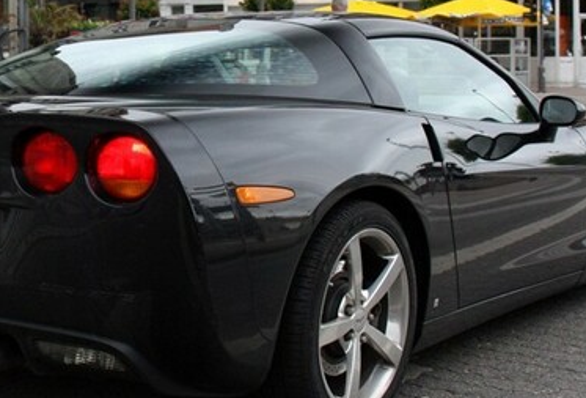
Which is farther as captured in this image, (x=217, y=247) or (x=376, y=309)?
(x=376, y=309)

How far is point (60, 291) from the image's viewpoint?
131 inches

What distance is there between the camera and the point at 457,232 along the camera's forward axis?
4339mm

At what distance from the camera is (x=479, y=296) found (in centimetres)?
457

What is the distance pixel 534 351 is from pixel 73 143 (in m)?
2.43

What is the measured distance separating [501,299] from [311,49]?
129cm

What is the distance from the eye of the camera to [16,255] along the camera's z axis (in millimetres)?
3368

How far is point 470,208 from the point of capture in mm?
4427

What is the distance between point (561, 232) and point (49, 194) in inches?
102

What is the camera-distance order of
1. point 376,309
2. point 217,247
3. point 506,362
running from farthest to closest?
point 506,362
point 376,309
point 217,247

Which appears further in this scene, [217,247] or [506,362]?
[506,362]

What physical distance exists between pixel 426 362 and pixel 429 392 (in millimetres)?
419

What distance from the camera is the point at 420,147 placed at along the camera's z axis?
4.21 m

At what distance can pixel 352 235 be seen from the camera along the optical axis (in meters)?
3.74

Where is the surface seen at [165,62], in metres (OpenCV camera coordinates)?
(-0.44, -0.47, 4.13)

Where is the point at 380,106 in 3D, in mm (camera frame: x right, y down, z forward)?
(308, -325, 4261)

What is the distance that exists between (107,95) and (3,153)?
0.58 meters

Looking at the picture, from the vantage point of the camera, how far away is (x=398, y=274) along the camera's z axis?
13.1ft

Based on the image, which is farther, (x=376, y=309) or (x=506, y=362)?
(x=506, y=362)

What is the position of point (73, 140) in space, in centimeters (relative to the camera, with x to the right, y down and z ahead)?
(-61, -16, 332)

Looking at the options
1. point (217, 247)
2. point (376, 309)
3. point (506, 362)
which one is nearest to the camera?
point (217, 247)

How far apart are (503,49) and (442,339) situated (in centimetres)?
4127

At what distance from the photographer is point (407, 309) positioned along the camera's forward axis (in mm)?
4041
